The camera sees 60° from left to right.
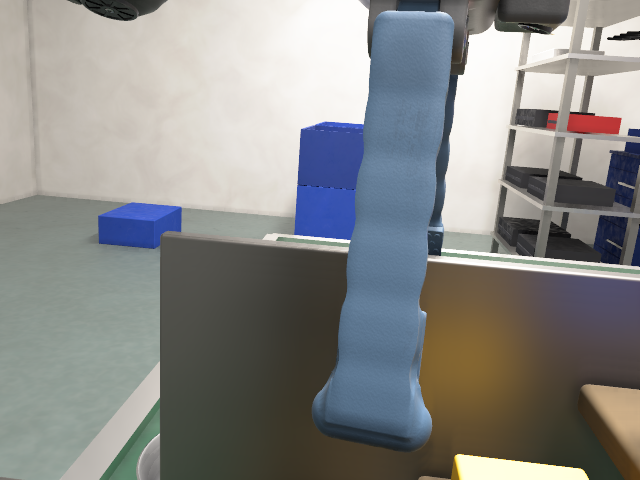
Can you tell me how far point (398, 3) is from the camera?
0.17m

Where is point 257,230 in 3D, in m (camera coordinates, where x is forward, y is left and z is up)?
(4.577, 0.512, 0.078)

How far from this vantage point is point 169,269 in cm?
28.4

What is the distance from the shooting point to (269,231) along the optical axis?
15.003 feet

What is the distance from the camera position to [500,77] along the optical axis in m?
4.72

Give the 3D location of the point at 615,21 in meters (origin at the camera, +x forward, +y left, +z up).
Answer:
(3.568, -1.888, 1.396)

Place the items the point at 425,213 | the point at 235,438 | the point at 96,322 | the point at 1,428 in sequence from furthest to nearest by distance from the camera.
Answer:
the point at 96,322, the point at 1,428, the point at 235,438, the point at 425,213

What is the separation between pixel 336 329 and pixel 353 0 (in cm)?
487.1

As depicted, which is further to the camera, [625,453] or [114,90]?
[114,90]

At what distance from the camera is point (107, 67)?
16.463 feet

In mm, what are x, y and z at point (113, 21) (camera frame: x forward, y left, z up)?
(4919, 1819, 1925)

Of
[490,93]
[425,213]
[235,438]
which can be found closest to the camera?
[425,213]

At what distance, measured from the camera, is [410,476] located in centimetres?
29.8

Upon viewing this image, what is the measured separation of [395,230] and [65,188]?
573.8 centimetres

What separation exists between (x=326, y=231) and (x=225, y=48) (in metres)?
2.55

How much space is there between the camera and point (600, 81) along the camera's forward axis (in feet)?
15.26

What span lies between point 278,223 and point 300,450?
4610 mm

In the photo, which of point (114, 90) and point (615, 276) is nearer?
point (615, 276)

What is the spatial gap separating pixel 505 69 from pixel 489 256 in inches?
154.94

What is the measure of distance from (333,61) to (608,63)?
2.38m

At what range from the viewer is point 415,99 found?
158 mm

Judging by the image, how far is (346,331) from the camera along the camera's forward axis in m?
0.16

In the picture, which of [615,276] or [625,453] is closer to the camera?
[625,453]
